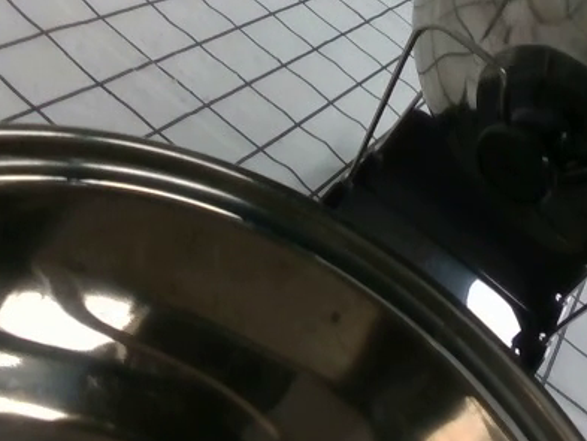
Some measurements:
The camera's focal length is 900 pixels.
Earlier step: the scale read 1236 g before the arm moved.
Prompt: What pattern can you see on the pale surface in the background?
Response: It has a grid of thin dark lines crossing each other, some of them wavy.

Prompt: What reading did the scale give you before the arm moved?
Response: 1236 g

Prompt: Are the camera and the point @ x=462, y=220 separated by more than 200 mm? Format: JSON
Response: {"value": true}

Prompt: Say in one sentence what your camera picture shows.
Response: It shows a close view of a shiny round-rimmed metal object beside a glossy black item, with a pale surface marked by dark grid lines behind them.

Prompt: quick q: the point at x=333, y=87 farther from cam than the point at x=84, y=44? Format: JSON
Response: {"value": true}

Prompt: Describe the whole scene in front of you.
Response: A shiny, curved metal object with a rounded rim fills the lower left of the view. Behind it is a pale surface crossed by dark grid lines. On the right there is a glossy black object with a thin bent wire and a dark rounded part near a pale, rounded shape.

